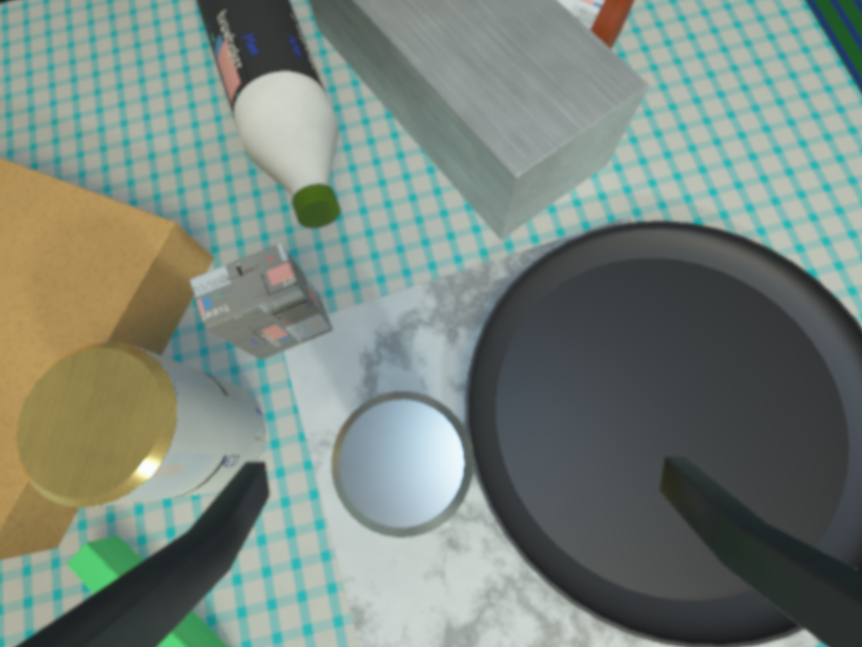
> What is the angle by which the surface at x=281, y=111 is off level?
About 26 deg
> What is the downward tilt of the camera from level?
About 72 deg
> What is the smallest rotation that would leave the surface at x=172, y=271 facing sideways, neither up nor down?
About 0 deg
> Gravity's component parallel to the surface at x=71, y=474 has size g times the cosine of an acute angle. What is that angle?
About 90 deg
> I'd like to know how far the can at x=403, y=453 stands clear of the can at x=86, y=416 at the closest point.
About 7.8 centimeters
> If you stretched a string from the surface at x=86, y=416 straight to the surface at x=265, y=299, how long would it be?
About 9.6 centimeters
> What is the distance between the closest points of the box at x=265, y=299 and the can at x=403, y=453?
About 8.3 centimeters
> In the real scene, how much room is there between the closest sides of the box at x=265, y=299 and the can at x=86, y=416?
About 2.2 centimeters
